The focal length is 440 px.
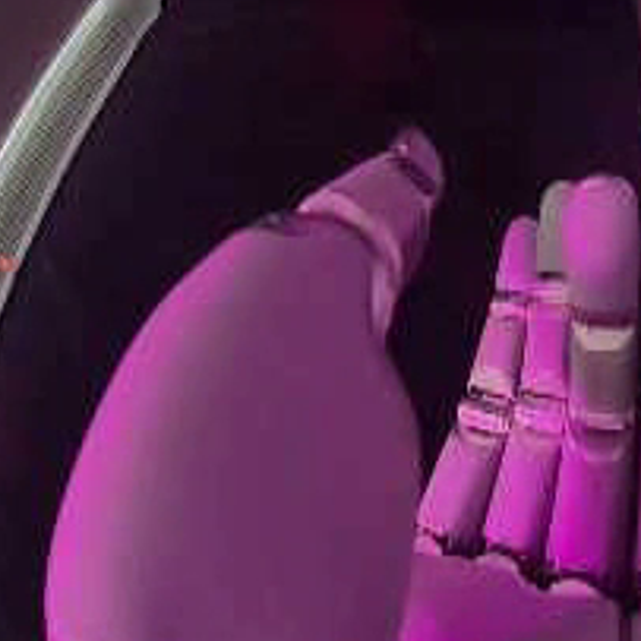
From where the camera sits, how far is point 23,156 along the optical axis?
1.19m

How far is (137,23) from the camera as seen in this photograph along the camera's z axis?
4.571 feet

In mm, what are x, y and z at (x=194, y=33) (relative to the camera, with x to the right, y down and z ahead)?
(-428, -730, 1233)

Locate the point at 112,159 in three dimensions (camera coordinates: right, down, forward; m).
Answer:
(-0.639, -0.378, 1.185)

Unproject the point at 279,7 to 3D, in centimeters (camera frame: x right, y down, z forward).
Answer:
(-13.5, -70.2, 108.0)

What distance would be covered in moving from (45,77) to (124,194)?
54.9 centimetres

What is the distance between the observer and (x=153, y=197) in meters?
1.03

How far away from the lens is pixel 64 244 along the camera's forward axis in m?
1.16

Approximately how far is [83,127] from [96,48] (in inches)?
9.16

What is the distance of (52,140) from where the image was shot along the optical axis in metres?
1.25

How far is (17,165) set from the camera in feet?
3.86

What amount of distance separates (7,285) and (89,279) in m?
0.44

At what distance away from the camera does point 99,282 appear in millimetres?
1029

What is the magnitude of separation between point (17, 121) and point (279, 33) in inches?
35.32

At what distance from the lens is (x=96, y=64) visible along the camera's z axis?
131.1cm

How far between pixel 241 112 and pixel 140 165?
0.33 meters

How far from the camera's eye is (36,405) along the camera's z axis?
1017mm

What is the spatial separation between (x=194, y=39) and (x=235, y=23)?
16.3 centimetres
